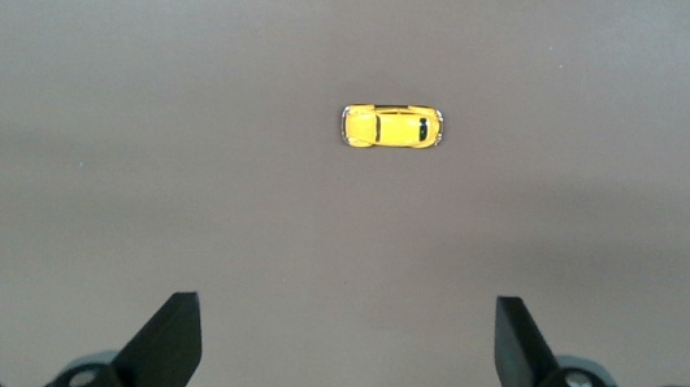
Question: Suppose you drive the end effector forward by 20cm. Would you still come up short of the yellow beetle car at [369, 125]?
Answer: yes

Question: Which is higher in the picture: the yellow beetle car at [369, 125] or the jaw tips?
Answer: the yellow beetle car at [369, 125]

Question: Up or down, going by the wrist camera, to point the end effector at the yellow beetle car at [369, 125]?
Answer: up

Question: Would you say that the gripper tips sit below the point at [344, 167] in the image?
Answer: yes

